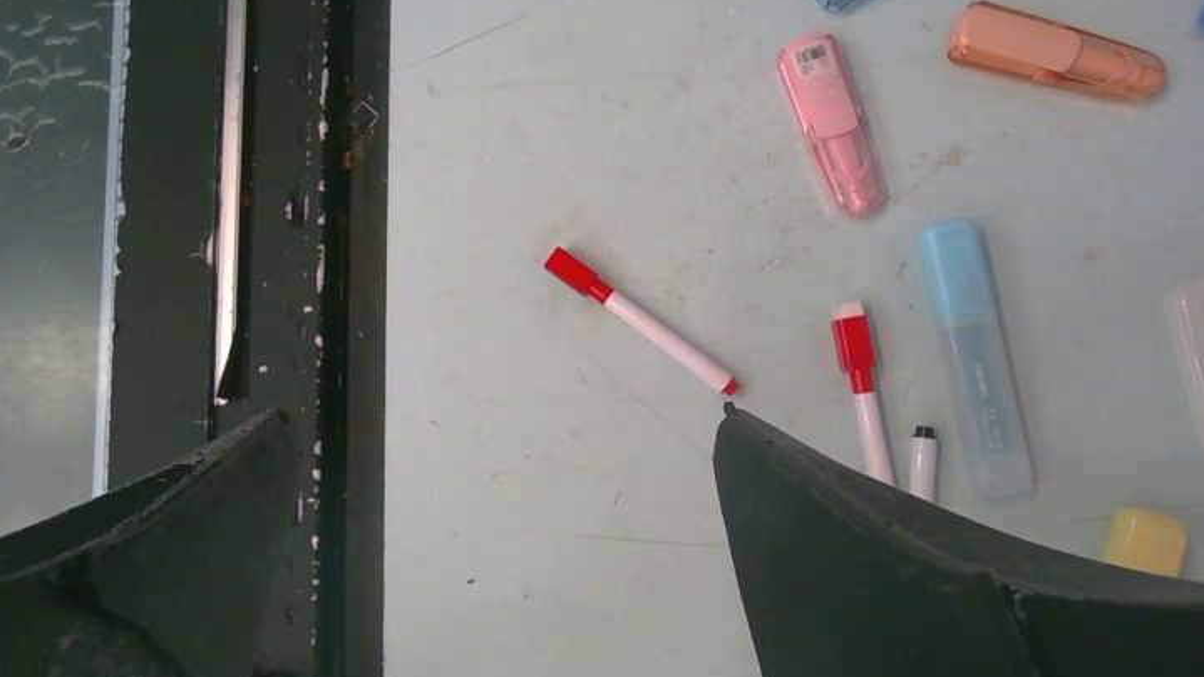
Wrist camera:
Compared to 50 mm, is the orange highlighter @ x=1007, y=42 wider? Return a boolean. false
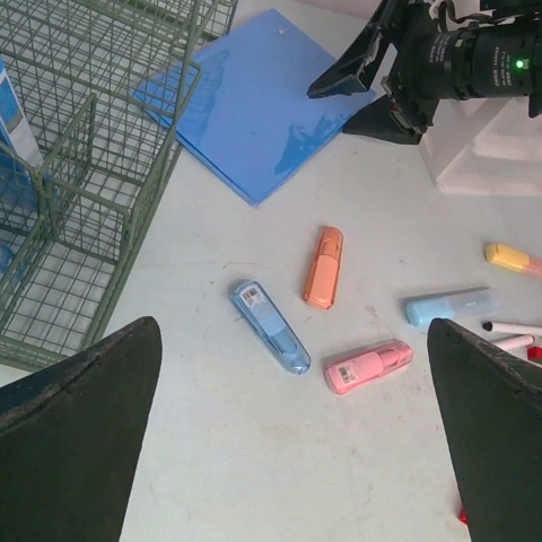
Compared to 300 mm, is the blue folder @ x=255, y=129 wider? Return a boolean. false
